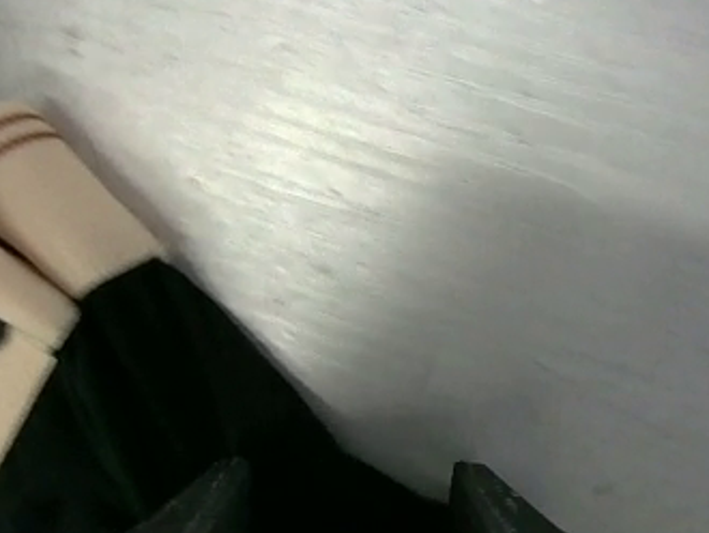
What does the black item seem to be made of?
It seems to be made of fabric.
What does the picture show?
A close view of a pale, streaky surface with a piece of black fabric that has beige parts at its end, and dark gripper tips at the bottom edge.
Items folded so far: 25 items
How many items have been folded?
25 items
What distance along the pointing axis separates the jaws from the black cloth located at [207, 424], in mm?
6 mm
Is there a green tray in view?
No, there is no green tray in view.
